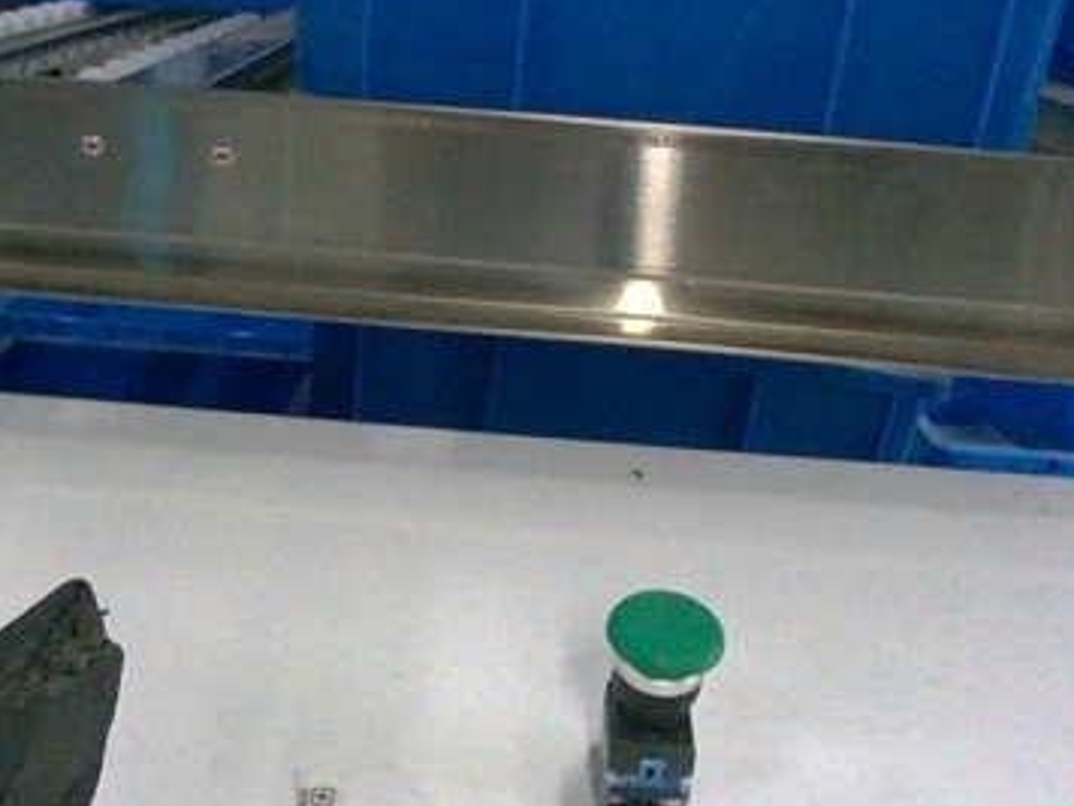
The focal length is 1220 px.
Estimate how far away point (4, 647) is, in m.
0.089
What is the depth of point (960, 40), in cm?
50.4
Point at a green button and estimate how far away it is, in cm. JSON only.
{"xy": [668, 632], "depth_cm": 39.0}
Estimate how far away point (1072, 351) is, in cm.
54.0
